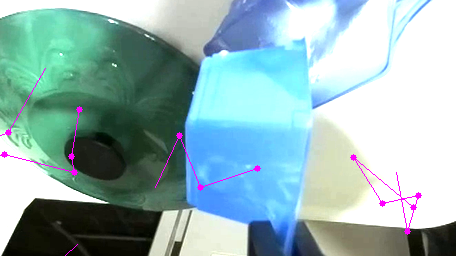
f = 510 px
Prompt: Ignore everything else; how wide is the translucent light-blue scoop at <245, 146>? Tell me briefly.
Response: The translucent light-blue scoop at <245, 146>: about 3.9 centimeters.

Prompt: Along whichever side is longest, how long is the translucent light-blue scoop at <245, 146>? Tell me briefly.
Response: I'd say 6.2 centimeters.

